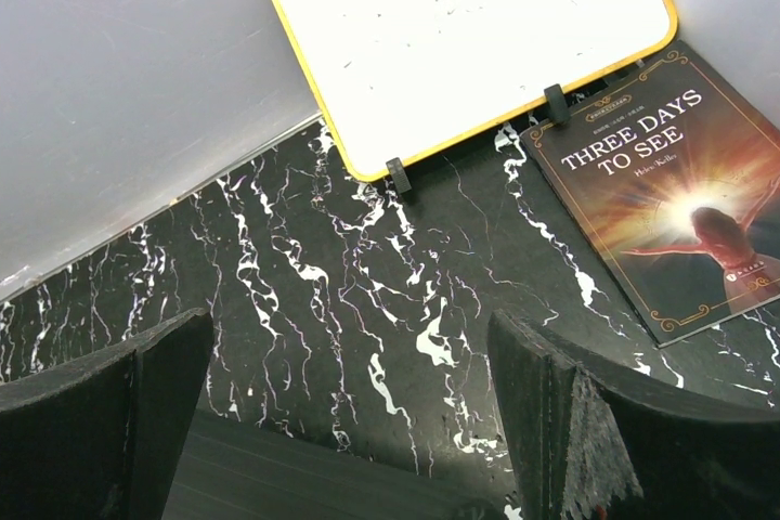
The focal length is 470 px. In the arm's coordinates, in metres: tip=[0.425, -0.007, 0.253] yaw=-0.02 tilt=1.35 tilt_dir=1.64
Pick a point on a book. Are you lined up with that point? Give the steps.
Book: at (693, 194)
Where the gripper would land, going straight down: (478, 416)
Gap right in the picture ≈ 0.178 m
Gap up in the picture ≈ 0.143 m
Picture right, in the arm's axes = (cos(yaw), sin(yaw)) = (cos(-0.02), sin(-0.02)) = (1.000, -0.020)
Picture up, in the arm's axes = (-sin(yaw), cos(yaw)) = (0.020, 1.000)
Move = gap right × picture right + gap up × picture up = 0.178 × (1.000, -0.020) + 0.143 × (0.020, 1.000) = (0.181, 0.139) m
Target = tip + move = (0.425, -0.007) + (0.181, 0.139) = (0.606, 0.132) m
Distance to move = √(0.181² + 0.139²) = 0.228 m
Lined up (within 0.02 m)? 0.228 ≥ 0.02, so no
